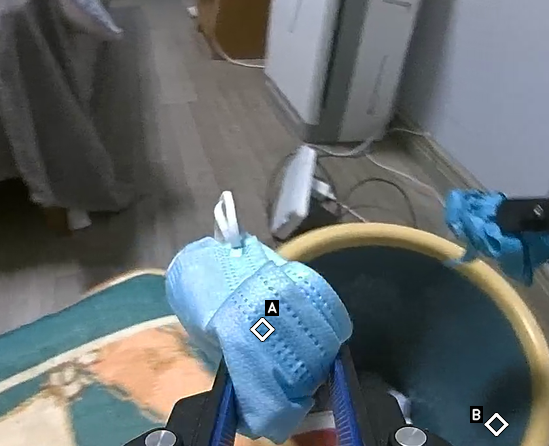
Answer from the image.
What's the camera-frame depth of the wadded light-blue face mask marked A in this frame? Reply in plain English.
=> The z-distance from the camera to the wadded light-blue face mask marked A is 4.3 inches.
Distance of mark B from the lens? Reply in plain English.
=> From where the picture was taken, mark B is about 10.8 inches away.
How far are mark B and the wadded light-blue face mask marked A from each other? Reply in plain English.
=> Measured in 3D, the distance from mark B to the wadded light-blue face mask marked A is 11.4 inches.
